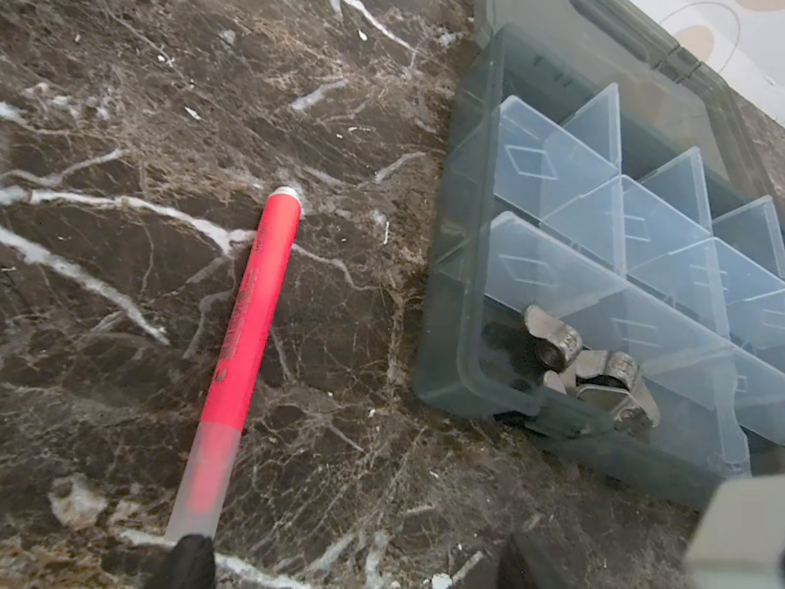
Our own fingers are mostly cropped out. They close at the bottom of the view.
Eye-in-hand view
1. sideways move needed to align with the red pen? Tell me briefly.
For the red pen: 0.040 meters to the left.
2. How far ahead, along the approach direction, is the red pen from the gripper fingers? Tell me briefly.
Still 0.094 meters.
